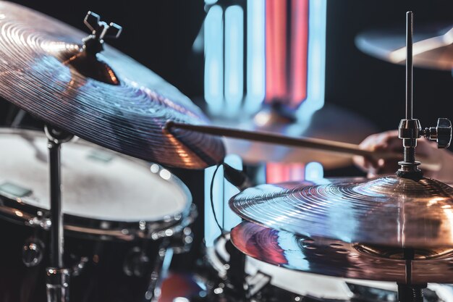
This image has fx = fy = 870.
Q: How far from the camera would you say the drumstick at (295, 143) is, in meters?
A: 1.27
